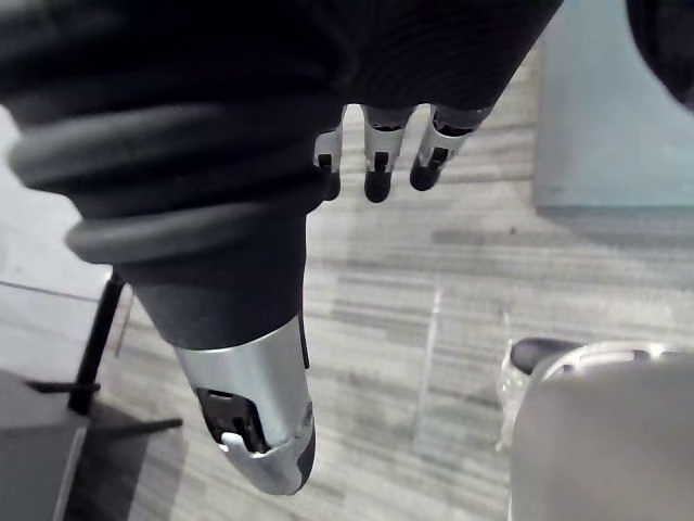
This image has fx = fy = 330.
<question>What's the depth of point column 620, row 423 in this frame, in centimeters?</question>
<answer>17.0 cm.</answer>
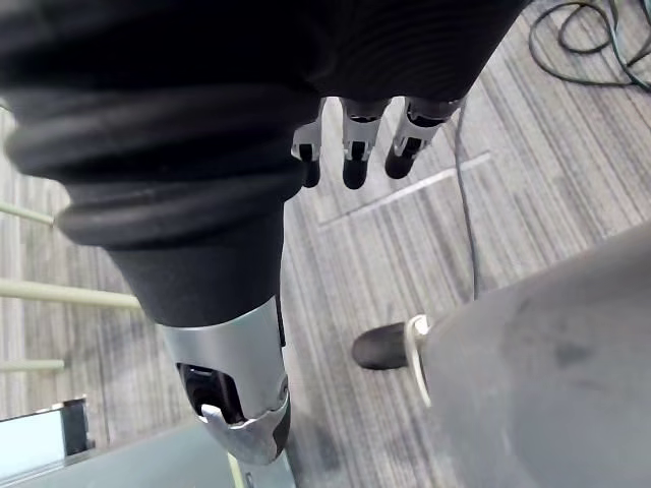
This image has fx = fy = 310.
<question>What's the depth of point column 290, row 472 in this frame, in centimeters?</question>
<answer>47.9 cm.</answer>
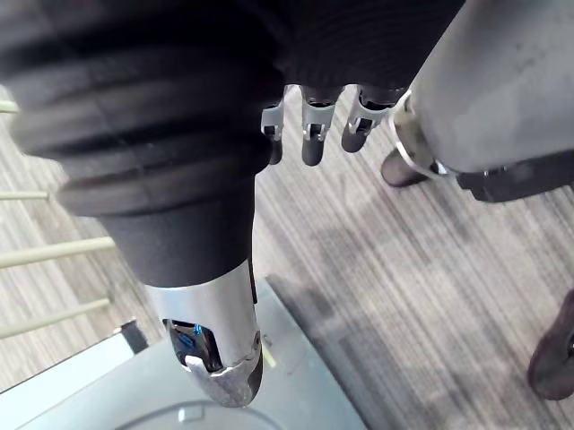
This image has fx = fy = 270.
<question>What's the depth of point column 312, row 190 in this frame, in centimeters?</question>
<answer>51.3 cm.</answer>
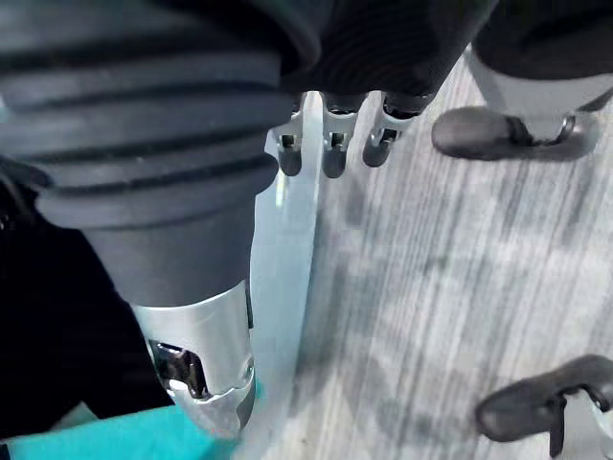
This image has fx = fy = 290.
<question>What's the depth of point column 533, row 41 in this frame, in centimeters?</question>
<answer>9.1 cm.</answer>
